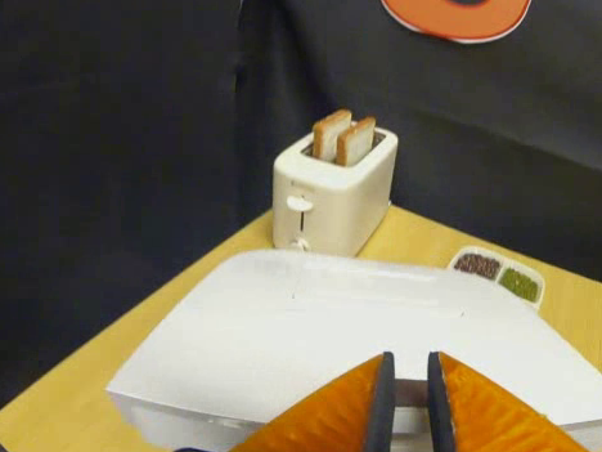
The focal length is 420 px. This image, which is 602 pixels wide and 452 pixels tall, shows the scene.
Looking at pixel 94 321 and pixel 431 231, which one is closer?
pixel 431 231

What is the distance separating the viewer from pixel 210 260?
531mm

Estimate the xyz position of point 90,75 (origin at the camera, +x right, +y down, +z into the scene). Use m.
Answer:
(-0.361, -0.251, 0.563)

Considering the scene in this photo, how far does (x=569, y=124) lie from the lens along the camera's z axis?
0.531 metres

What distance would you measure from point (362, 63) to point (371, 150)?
22.7cm

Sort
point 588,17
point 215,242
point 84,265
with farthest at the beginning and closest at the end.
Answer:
1. point 215,242
2. point 84,265
3. point 588,17

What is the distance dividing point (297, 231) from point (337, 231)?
0.050 m

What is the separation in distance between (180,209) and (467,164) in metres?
0.574

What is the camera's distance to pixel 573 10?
1.454 feet

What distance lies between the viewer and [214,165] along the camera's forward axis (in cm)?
84.1

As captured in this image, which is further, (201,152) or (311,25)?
(201,152)

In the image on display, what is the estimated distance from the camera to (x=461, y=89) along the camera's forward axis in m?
0.596

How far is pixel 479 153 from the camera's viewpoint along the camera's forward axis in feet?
2.063

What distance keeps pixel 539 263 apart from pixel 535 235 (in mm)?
103

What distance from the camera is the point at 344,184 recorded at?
461 millimetres

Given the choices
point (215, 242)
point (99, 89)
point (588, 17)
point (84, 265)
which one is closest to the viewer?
point (588, 17)

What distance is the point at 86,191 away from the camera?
0.665 metres

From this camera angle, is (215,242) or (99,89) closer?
(99,89)

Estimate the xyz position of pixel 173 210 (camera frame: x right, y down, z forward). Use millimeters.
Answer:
(-268, -30, 822)

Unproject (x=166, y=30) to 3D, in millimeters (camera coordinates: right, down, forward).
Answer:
(-257, -359, 608)

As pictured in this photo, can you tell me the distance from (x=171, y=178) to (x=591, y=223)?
790 mm

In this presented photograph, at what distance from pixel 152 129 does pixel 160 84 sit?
0.091 meters

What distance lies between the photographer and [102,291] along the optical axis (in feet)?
2.565
